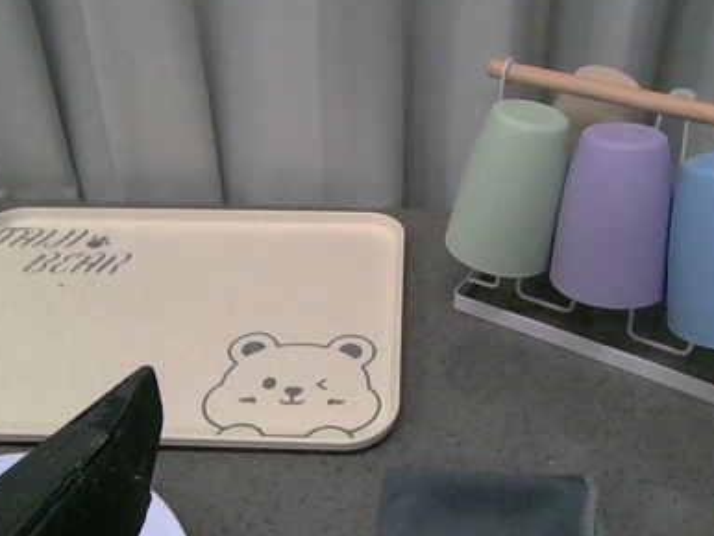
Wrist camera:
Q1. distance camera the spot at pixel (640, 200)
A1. 45.1 centimetres

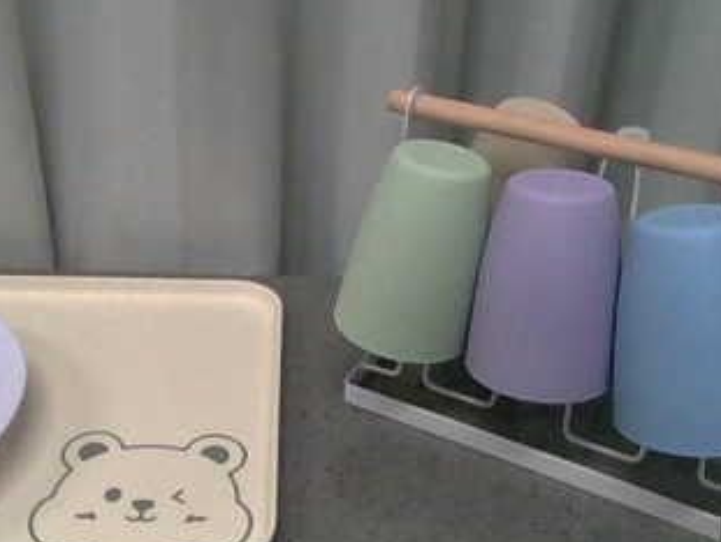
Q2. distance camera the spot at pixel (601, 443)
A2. 54.5 centimetres

